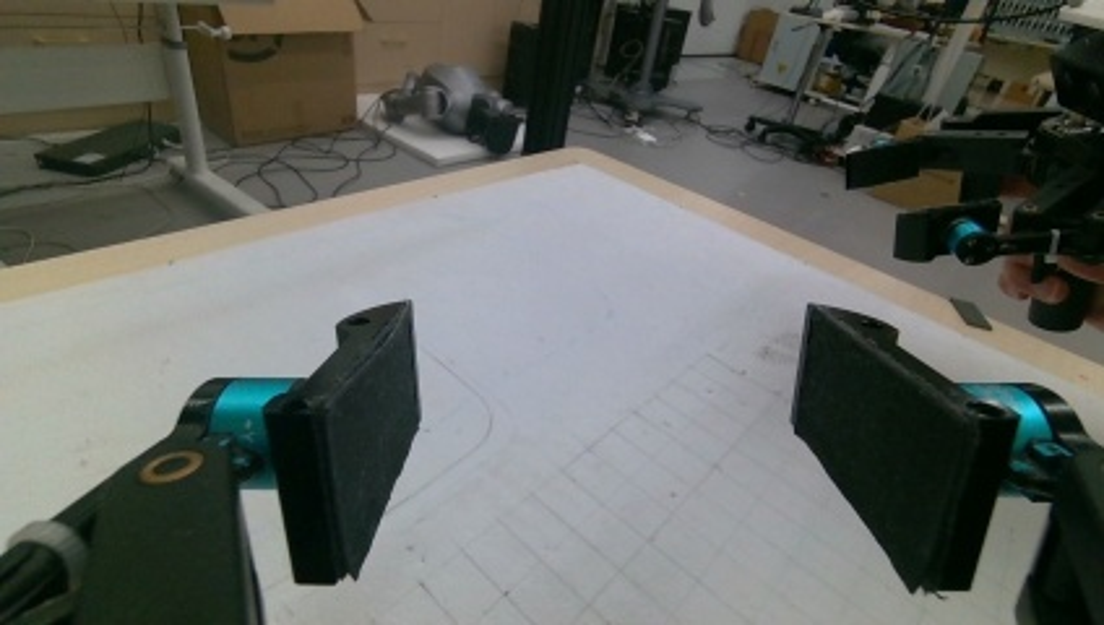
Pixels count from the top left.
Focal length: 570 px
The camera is 19.7 centimeters above the work surface.
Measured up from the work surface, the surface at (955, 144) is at 14.1 centimeters.
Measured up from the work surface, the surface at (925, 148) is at 13.4 centimeters.
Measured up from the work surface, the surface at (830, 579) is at 0.0 centimeters.
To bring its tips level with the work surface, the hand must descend 13.0 centimeters.
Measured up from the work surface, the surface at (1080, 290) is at 8.8 centimeters.
